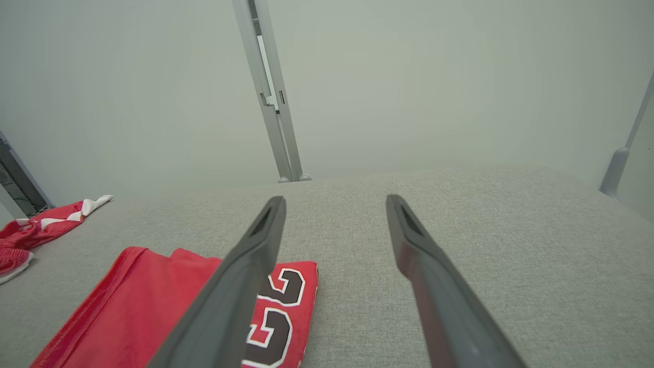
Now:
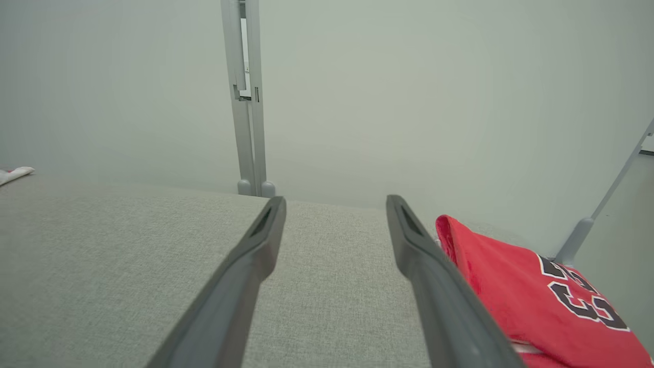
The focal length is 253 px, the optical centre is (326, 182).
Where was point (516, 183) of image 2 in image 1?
[542, 127]
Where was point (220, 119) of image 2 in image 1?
[253, 127]
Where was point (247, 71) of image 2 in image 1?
[270, 79]
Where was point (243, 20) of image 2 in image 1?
[259, 37]
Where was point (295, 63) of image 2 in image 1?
[310, 62]
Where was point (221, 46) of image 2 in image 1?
[244, 62]
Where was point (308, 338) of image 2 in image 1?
[380, 257]
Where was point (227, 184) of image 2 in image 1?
[269, 185]
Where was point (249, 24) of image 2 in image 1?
[265, 38]
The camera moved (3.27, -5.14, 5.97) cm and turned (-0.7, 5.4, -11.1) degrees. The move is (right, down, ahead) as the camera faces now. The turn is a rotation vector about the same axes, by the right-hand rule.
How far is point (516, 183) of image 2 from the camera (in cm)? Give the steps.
Match in image 1: (542, 127)
Lens distortion: small
With the camera's turn undone = (542, 127) rotated by (0.7, -5.4, 11.1) degrees = (510, 165)
Shift in y = 165 − 183 = -18 px
Pixels from centre = 165 − 182 = -17 px
Depth = (focal length × move down − pixels from centre × move ahead) ÷ shift = (253 × (-5.14) − (-17) × 5.97) ÷ (-18) = (-1300.42 − (-101.49)) ÷ (-18) = -1198.93 ÷ (-18) = 66.6 cm
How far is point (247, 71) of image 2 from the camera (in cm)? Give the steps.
Match in image 1: (270, 79)
Lens distortion: small
With the camera's turn undone = (270, 79) rotated by (0.7, -5.4, 11.1) degrees = (266, 62)
Shift in x = 266 − 247 = 19 px
Pixels from centre = 266 − 326 = -60 px
Depth = (focal length × move right − pixels from centre × move ahead) ÷ shift = (253 × 3.27 − (-60) × 5.97) ÷ 19 = (827.31 − (-358.2)) ÷ 19 = 1185.51 ÷ 19 = 62.4 cm
